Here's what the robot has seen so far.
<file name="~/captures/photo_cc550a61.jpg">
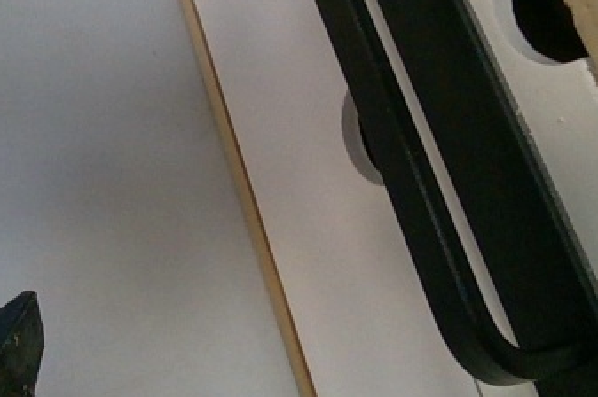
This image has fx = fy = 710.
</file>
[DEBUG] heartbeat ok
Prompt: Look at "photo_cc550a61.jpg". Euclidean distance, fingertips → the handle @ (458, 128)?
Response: 11.7 cm

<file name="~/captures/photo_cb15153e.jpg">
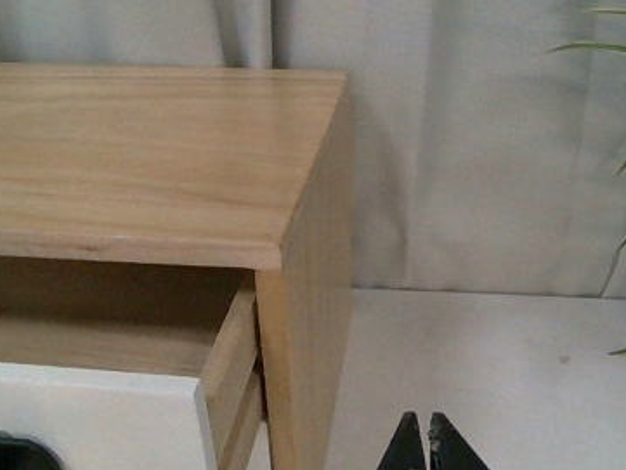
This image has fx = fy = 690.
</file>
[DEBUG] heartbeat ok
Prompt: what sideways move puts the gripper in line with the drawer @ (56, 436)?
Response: left 10.8 cm

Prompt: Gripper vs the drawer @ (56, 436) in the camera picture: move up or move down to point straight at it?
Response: down

